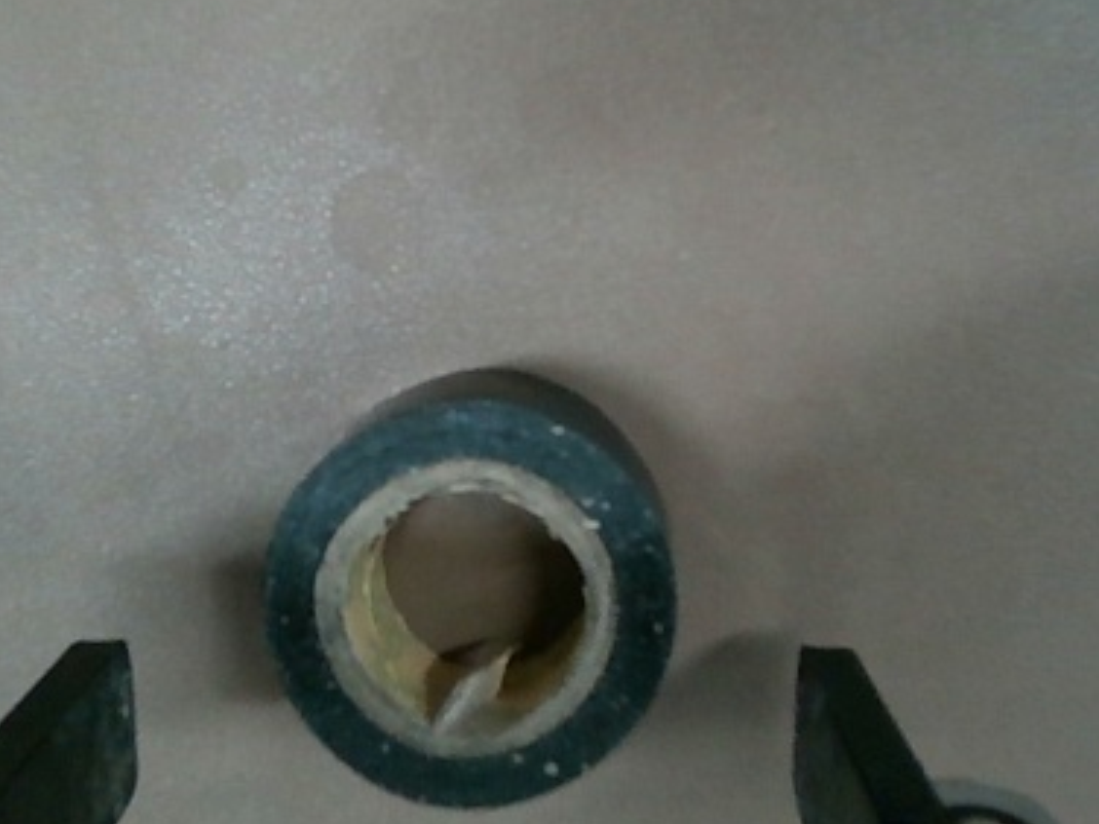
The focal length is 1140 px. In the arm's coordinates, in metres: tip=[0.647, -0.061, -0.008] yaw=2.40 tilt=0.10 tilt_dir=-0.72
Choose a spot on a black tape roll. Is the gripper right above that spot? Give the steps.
Black tape roll: at (472, 585)
Spot straight below the gripper: (464, 721)
Error right in the image ~ 0.002 m
Error up in the image ~ 0.023 m
Image right, in the arm's axes = (cos(yaw), sin(yaw)) = (cos(2.40), sin(2.40)) = (-0.737, 0.675)
Image up, in the arm's axes = (-sin(yaw), cos(yaw)) = (-0.675, -0.737)
Move = error right * image right + error up * image up = 0.002 * (-0.737, 0.675) + 0.023 * (-0.675, -0.737) = (-0.017, -0.016) m
Target = tip + move = (0.647, -0.061) + (-0.017, -0.016) = (0.630, -0.077) m
Length of the move = sqrt((-0.017)**2 + (-0.016)**2) = 0.023 m
Lined up (within 0.02 m)? 0.023 >= 0.02, so no
